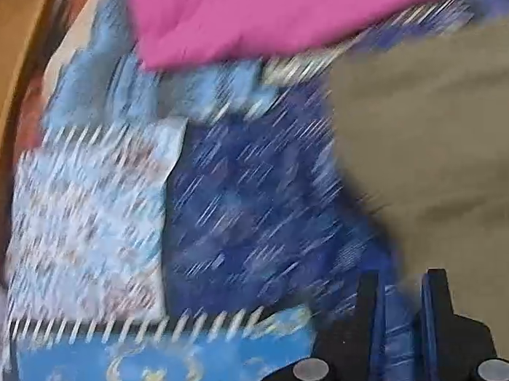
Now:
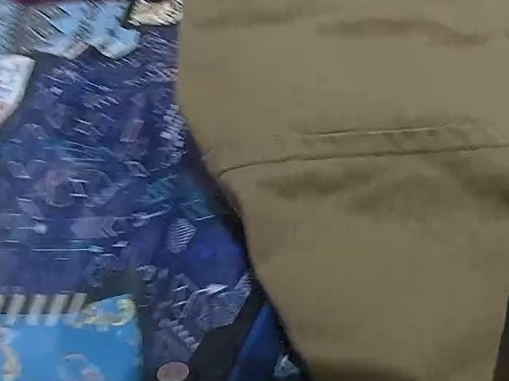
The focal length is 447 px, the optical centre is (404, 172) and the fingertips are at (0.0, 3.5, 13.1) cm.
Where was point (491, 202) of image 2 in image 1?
out of view
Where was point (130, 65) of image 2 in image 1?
[275, 119]
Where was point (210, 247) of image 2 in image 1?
[372, 263]
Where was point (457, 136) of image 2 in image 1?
out of view
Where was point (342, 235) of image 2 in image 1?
[472, 247]
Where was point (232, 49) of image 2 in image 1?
[375, 114]
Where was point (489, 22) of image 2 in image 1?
out of view
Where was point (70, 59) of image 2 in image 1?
[218, 118]
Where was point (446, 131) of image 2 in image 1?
out of view
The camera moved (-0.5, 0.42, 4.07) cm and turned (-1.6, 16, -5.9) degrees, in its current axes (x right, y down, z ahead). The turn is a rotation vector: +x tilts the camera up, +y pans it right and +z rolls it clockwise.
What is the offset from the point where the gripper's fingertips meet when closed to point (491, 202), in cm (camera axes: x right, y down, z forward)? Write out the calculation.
Same point in image 1: out of view, so can't triangulate
Depth by eye: about 12.3 cm
Right of the camera = (x - centre x) * depth / focal length = (491 - 404) * 12.3 / 447 = 2.4 cm
Down from the camera = (y - centre y) * depth / focal length = (202 - 172) * 12.3 / 447 = 0.8 cm
Offset = (right, down, depth) - fingertips = (2.4, 0.8, 12.3) - (0.0, 3.5, 13.1) = (2.4, -2.7, -0.8) cm
Between the fingers? no
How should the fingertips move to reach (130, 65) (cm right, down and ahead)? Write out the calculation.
Same point in image 1: (275, 119)
Lens distortion: too large to triangulate
Depth by eye: about 19.9 cm
Right of the camera: about -14.5 cm
Down from the camera: about -5.7 cm
Offset = (right, down, depth) - fingertips = (-14.5, -5.7, 19.9) - (0.0, 3.5, 13.1) = (-14.5, -9.2, 6.8) cm
Between the fingers? no
